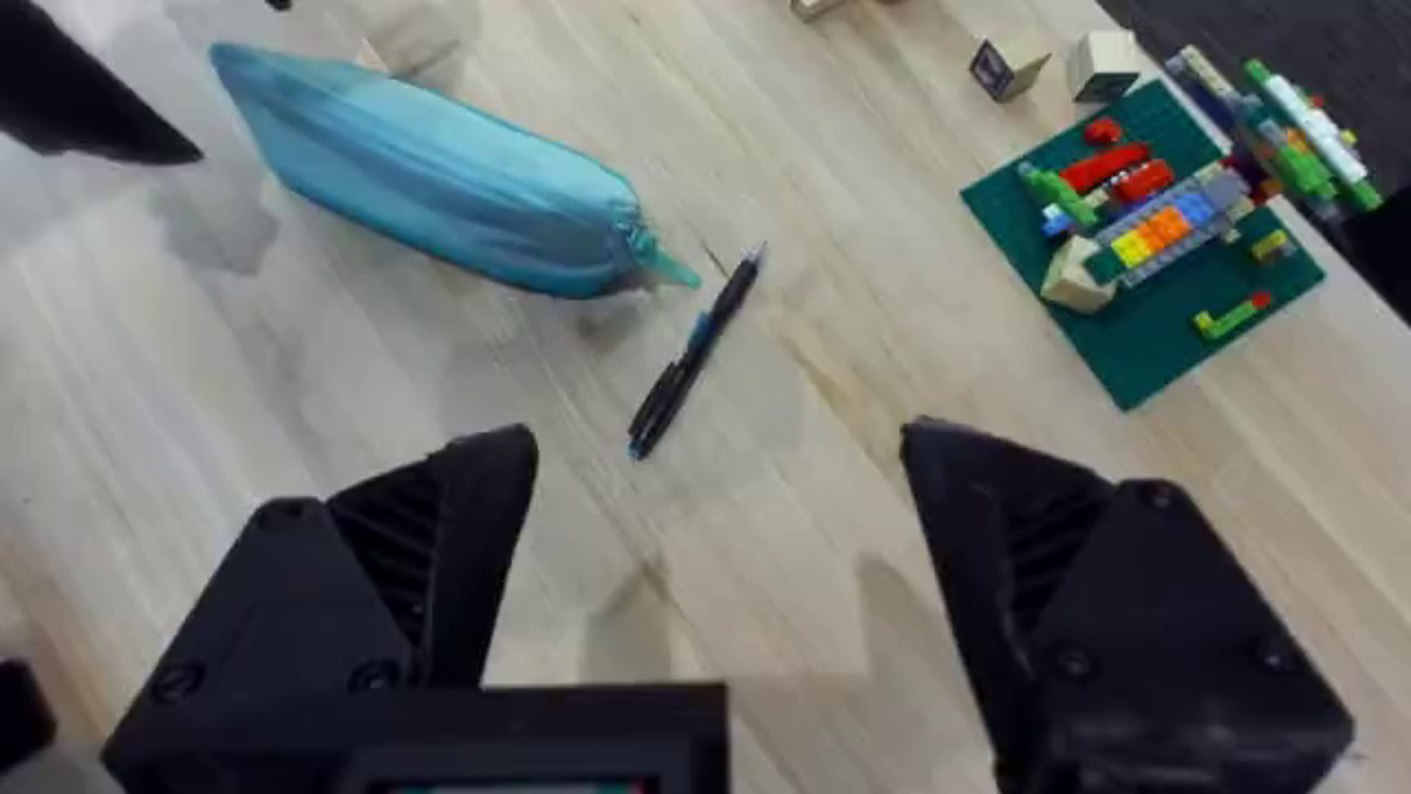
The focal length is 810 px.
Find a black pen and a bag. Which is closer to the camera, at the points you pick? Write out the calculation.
Black pen: at (695, 356), depth ≈ 45.0 cm
Bag: at (431, 173), depth ≈ 38.6 cm
Comparison: 38.6 < 45.0
Closer: bag
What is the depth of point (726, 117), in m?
0.496
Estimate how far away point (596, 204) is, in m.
0.397
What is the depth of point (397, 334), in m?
0.452
